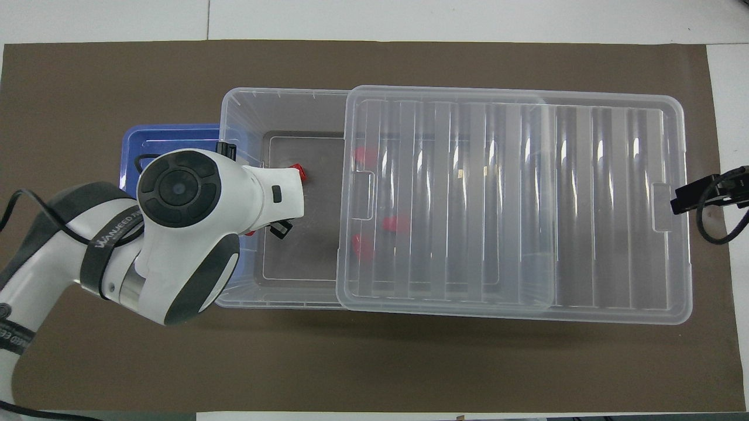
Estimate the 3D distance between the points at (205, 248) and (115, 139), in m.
0.677
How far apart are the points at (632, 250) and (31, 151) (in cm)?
121.5
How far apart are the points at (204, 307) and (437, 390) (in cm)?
56.9
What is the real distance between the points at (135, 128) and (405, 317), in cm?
70.0
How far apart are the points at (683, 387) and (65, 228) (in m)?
1.072
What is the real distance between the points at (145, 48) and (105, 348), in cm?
65.4
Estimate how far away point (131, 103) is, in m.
0.885
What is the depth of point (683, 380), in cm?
81.6
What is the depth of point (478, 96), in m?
0.700
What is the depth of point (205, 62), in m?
0.890
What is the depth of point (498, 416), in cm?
81.4
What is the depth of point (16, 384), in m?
0.810
